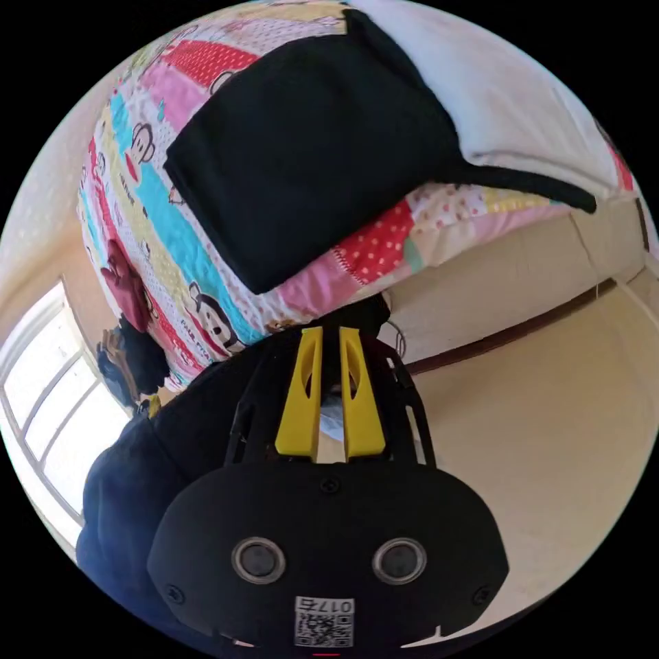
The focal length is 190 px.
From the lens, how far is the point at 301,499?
4.0 centimetres

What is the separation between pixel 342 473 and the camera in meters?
0.046
